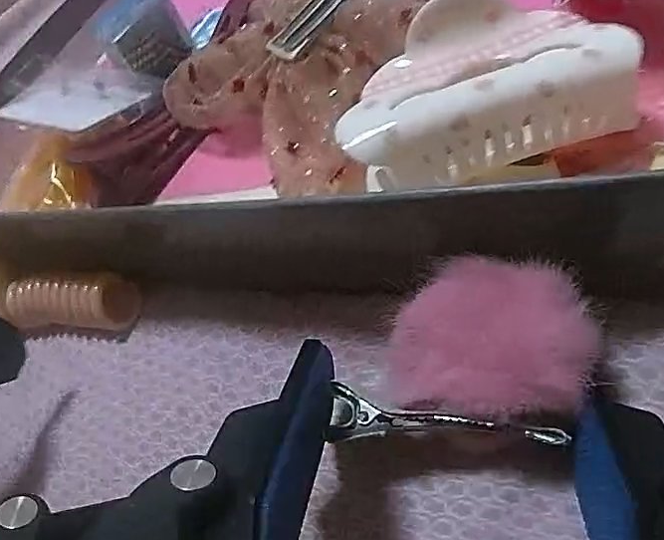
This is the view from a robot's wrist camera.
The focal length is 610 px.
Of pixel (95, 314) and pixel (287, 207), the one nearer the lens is pixel (287, 207).
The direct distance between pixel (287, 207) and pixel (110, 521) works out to 69 millimeters.
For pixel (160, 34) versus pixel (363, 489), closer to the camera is pixel (363, 489).
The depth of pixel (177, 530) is 73 millimeters.
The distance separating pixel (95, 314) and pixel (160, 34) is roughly 112 millimeters.
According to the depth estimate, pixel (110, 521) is 77 millimeters from the camera.
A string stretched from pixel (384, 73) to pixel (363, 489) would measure 101 millimeters.
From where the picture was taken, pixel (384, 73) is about 152 millimeters away.
